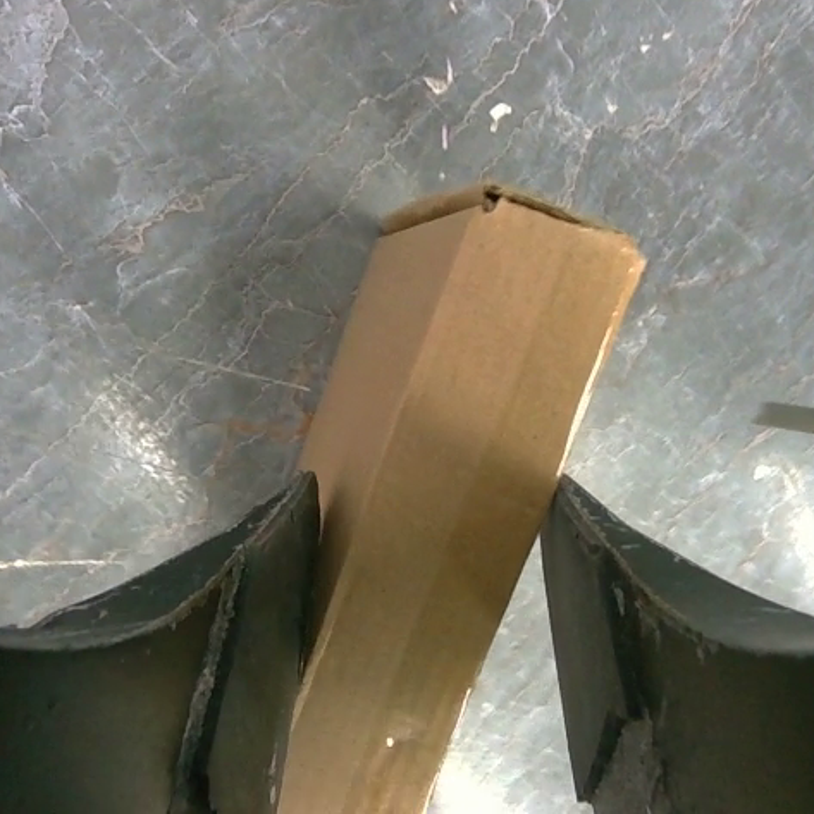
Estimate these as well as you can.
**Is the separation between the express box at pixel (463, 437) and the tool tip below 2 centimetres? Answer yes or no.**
no

